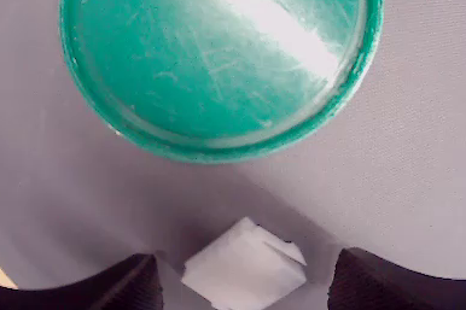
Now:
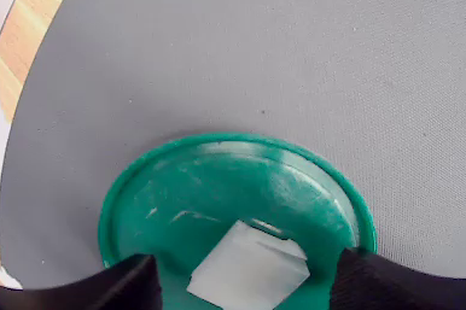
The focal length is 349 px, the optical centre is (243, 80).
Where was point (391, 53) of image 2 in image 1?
out of view
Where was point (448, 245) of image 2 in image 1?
[462, 48]
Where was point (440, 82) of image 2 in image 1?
out of view
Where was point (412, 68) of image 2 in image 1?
out of view
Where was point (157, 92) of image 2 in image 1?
out of view
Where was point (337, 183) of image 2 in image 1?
out of view
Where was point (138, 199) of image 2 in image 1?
out of view
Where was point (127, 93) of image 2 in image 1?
out of view
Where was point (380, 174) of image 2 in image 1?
out of view
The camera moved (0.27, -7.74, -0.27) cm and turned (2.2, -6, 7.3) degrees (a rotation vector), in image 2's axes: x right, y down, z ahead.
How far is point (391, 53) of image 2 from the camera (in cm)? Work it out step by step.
In image 1: out of view, so can't triangulate
Depth by eye: about 9.0 cm
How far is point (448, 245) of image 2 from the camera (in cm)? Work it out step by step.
In image 1: (462, 48)
Lens distortion: too large to triangulate
Depth by eye: about 8.2 cm
